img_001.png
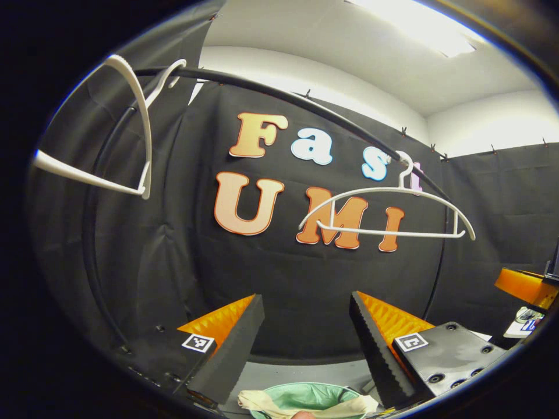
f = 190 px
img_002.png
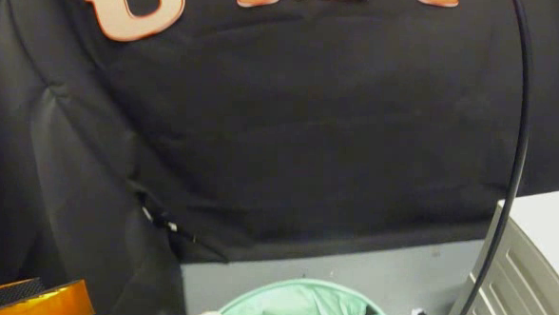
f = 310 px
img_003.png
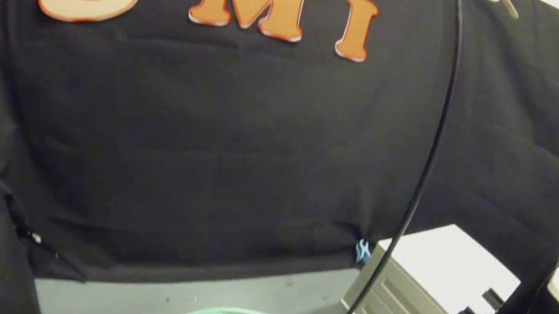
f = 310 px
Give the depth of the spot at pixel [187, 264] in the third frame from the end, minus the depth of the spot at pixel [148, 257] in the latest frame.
-12.7 cm

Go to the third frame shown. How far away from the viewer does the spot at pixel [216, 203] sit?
approx. 91.3 cm

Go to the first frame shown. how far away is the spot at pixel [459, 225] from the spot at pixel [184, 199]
approx. 155.7 cm

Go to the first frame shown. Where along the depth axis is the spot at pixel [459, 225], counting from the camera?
approx. 72.0 cm

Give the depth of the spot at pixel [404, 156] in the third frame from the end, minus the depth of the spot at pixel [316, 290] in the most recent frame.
-95.8 cm

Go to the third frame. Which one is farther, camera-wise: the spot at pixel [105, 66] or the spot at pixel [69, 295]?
the spot at pixel [69, 295]

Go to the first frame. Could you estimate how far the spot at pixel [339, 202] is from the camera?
approx. 85.3 cm

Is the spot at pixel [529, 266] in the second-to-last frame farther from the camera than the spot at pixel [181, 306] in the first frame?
no

